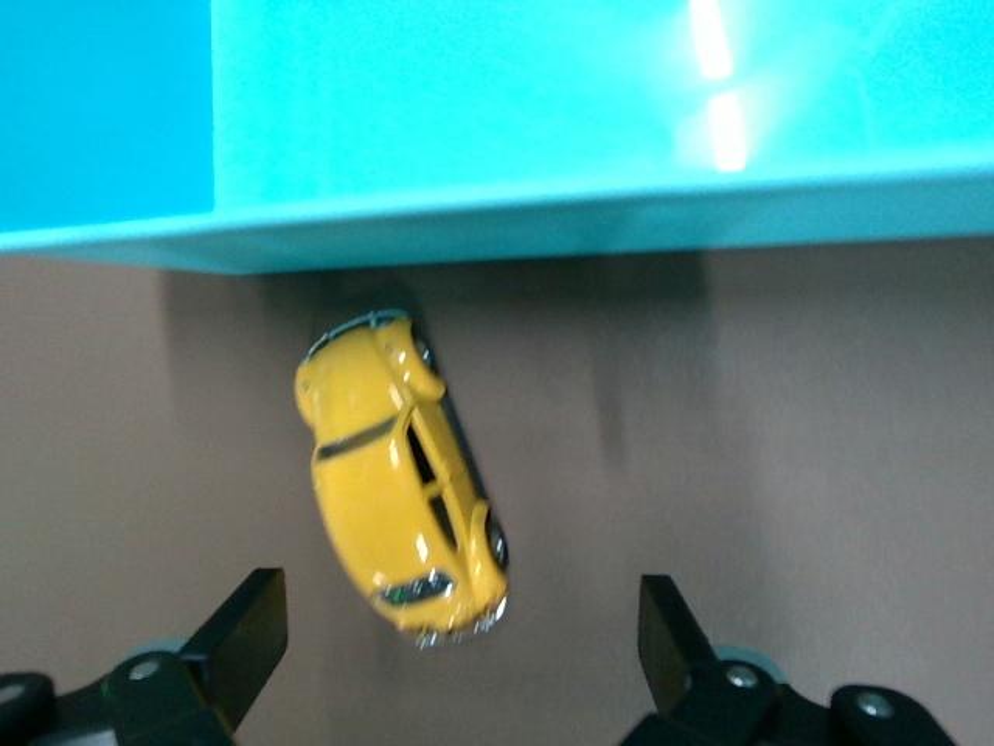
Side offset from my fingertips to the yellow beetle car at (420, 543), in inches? For the yellow beetle car at (420, 543): 0.6 in left.
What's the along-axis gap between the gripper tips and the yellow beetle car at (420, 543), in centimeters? 2.2 cm from the fingertips.
